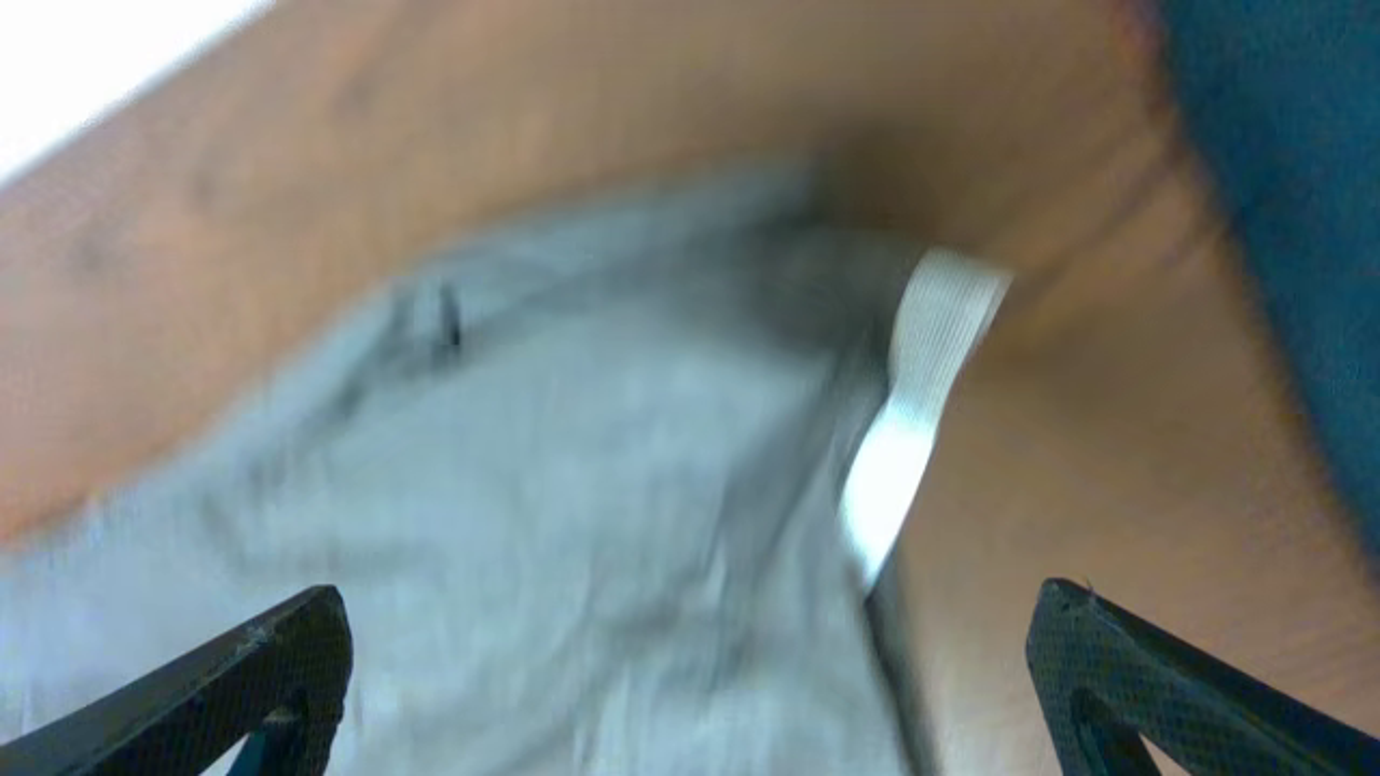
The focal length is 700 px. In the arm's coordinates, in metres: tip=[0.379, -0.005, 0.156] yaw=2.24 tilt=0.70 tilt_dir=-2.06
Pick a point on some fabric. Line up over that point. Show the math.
Fabric: at (544, 455)
Spot straight below the gripper: (830, 573)
Error right in the image ≈ -0.115 m
Error up in the image ≈ 0.044 m
Image right, in the arm's axes = (cos(yaw), sin(yaw)) = (cos(2.24), sin(2.24)) = (-0.620, 0.784)
Image up, in the arm's axes = (-sin(yaw), cos(yaw)) = (-0.784, -0.620)
Move = error right × image right + error up × image up = -0.115 × (-0.620, 0.784) + 0.044 × (-0.784, -0.620) = (0.037, -0.117) m
Goal = tip + move = (0.379, -0.005) + (0.037, -0.117) = (0.416, -0.122) m
Length of the move = √(0.037² + (-0.117)²) = 0.123 m
Lined up to begin with (within 0.02 m)? 0.123 ≥ 0.02, so no
